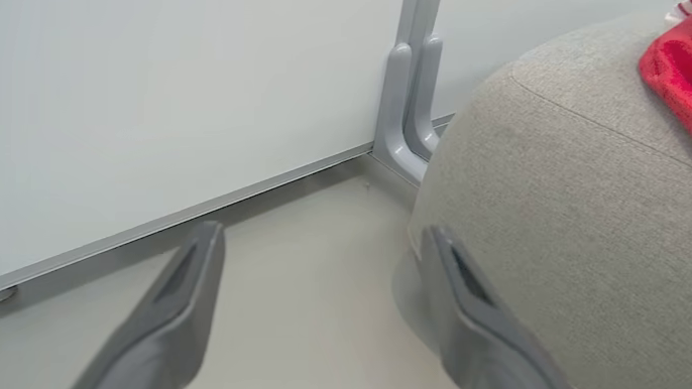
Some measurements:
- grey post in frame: yes
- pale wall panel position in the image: 16,69
